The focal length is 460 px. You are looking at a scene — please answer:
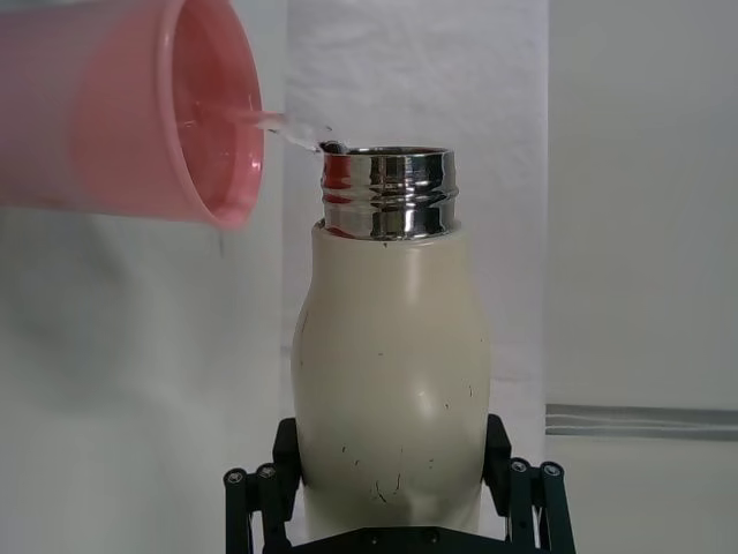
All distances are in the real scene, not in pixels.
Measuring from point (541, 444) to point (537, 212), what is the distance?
27.6cm

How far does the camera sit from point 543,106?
54.0cm

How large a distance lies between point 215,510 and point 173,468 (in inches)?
3.10

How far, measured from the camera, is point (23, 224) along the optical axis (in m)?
0.16

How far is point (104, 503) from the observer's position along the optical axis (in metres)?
0.20

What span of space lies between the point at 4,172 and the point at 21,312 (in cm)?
6.4

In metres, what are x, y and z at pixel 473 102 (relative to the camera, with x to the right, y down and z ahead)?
(0.120, -0.218, 0.541)

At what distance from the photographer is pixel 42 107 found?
10.7cm

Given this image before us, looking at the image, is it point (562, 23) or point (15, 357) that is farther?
point (562, 23)

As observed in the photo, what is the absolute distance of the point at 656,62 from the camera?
2.487 ft

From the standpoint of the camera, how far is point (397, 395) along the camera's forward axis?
0.13 meters

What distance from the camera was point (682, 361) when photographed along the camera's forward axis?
0.75 m

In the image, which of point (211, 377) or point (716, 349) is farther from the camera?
point (716, 349)

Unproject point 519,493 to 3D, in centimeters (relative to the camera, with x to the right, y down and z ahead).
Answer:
(4.7, 6.7, 14.4)

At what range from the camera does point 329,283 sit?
0.443 ft

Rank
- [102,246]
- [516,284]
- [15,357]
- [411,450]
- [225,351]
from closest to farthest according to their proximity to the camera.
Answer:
[411,450]
[15,357]
[102,246]
[225,351]
[516,284]

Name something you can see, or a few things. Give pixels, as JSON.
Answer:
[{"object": "water", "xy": [283, 128]}]

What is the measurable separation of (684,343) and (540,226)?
422 mm
